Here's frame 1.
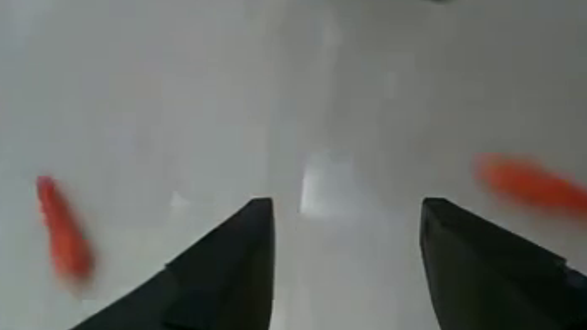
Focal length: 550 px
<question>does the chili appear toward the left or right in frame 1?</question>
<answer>left</answer>
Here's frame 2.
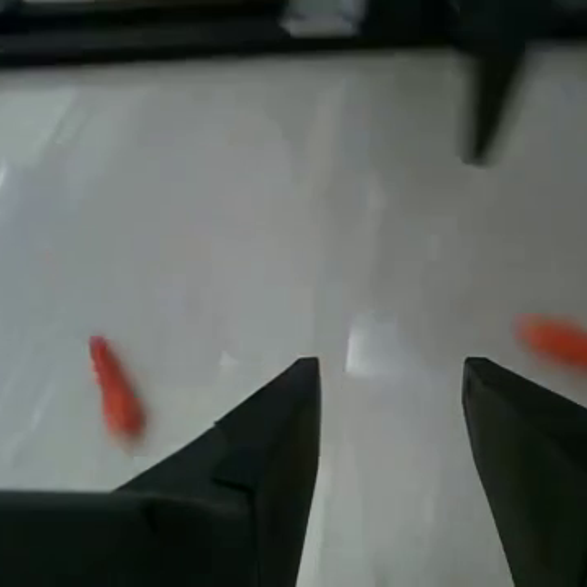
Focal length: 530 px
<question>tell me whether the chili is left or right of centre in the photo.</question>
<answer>left</answer>
